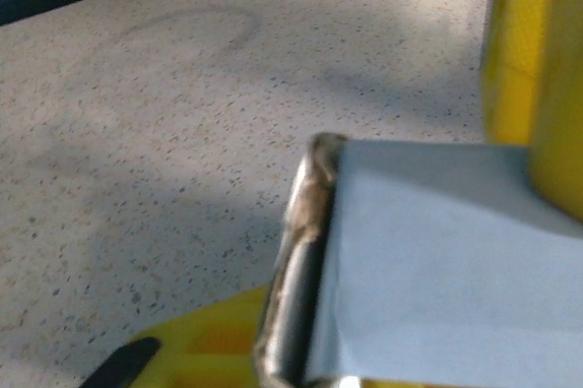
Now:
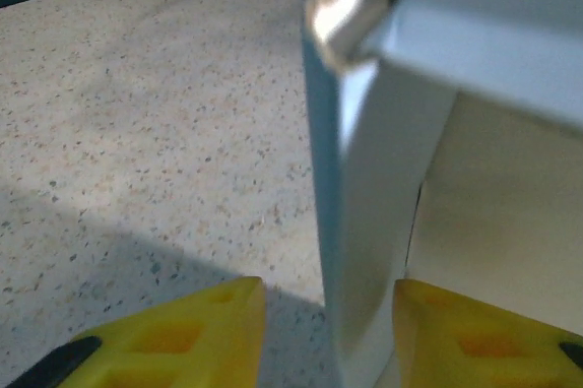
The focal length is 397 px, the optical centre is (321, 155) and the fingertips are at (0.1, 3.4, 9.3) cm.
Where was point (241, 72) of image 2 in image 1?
[211, 101]
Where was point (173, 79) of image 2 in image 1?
[145, 110]
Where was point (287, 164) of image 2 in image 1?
[257, 191]
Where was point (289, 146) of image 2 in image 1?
[259, 174]
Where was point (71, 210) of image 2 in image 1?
[51, 246]
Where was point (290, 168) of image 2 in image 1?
[260, 195]
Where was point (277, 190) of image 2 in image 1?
[248, 218]
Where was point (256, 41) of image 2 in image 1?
[225, 68]
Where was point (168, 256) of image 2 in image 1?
[147, 287]
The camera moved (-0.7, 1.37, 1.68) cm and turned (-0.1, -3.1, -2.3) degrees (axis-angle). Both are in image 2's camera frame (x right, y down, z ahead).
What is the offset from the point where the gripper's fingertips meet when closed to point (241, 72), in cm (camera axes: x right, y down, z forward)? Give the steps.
Same point in image 1: (211, 101)
Lens distortion: small
Without the rotation = (211, 101) rotated by (0.1, 3.1, 2.3) degrees = (236, 97)
Shift in y = 97 - 72 = 25 px
Pixels from centre = 97 - 155 = -58 px
Depth = (focal length * move down - pixels from centre * move ahead) / shift = (397 * 1.37 - (-58) * 1.68) / 25 = (543.89 - (-97.44)) / 25 = 641.33 / 25 = 25.7 cm
Right of the camera = (x - centre x) * depth / focal length = (241 - 321) * 25.7 / 397 = -5.2 cm
Down from the camera = (y - centre y) * depth / focal length = (72 - 155) * 25.7 / 397 = -5.4 cm
From the fingertips = (right, down, depth) - fingertips = (-5.2, -5.4, 25.7) - (0.1, 3.4, 9.3) = (-5.3, -8.8, 16.4) cm
Between the fingers? no
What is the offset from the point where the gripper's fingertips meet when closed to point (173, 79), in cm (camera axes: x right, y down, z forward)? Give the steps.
Same point in image 1: (145, 110)
Lens distortion: small
Without the rotation = (145, 110) rotated by (0.1, 3.1, 2.3) degrees = (172, 104)
Shift in y = 104 - 79 = 25 px
Pixels from centre = 104 - 155 = -51 px
Depth = (focal length * move down - pixels from centre * move ahead) / shift = (397 * 1.37 - (-51) * 1.68) / 25 = (543.89 - (-85.68)) / 25 = 629.57 / 25 = 25.2 cm
Right of the camera = (x - centre x) * depth / focal length = (173 - 321) * 25.2 / 397 = -9.4 cm
Down from the camera = (y - centre y) * depth / focal length = (79 - 155) * 25.2 / 397 = -4.8 cm
From the fingertips = (right, down, depth) - fingertips = (-9.4, -4.8, 25.2) - (0.1, 3.4, 9.3) = (-9.5, -8.2, 15.9) cm
Between the fingers? no
